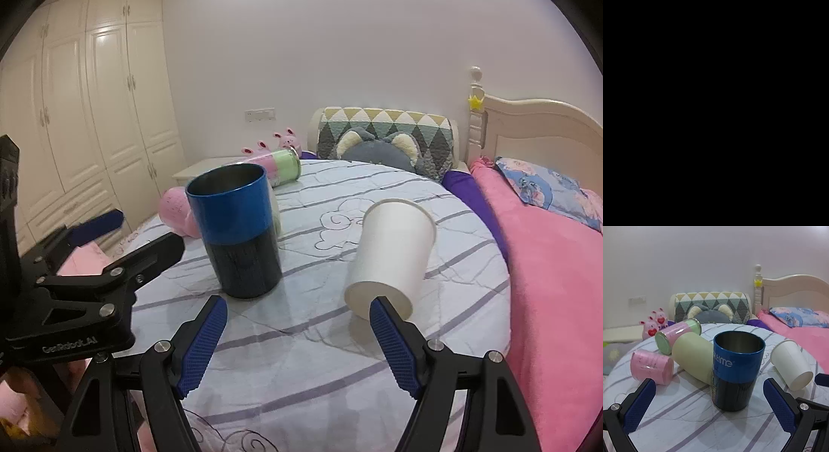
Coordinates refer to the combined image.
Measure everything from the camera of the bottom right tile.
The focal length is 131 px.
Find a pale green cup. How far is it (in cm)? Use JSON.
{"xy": [692, 356], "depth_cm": 22.9}
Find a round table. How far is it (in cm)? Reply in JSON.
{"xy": [690, 424], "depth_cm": 15.7}
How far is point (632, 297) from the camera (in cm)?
124.2
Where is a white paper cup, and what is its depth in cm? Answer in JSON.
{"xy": [792, 363], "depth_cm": 19.6}
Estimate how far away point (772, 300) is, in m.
1.245
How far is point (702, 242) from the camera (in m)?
1.003
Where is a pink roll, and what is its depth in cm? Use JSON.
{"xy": [651, 364], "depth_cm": 21.0}
